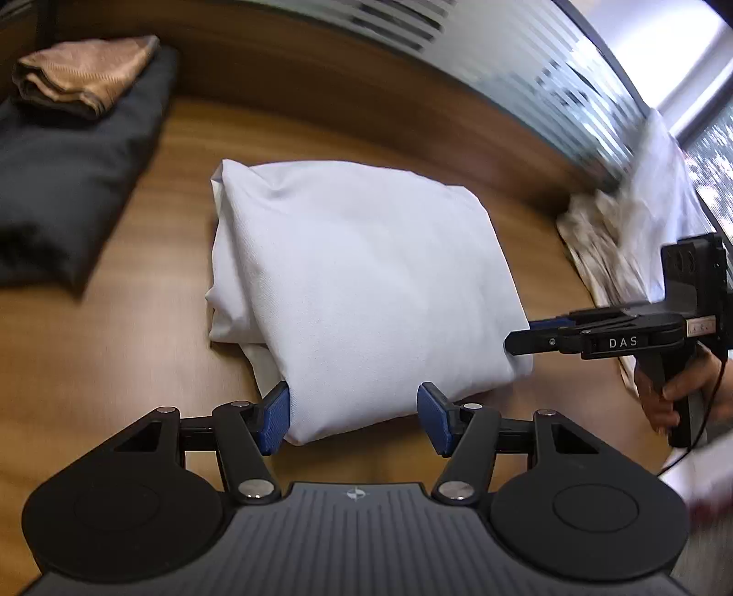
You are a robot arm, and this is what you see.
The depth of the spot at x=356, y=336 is 184 mm.
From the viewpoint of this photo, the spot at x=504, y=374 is 254 mm away.
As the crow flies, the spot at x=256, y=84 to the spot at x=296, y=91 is 51 mm.
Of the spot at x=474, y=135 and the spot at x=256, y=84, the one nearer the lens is the spot at x=256, y=84.
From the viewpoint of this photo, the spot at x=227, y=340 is 197 mm away.
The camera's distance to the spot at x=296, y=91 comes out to 360 mm.
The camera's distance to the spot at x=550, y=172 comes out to 552 mm.
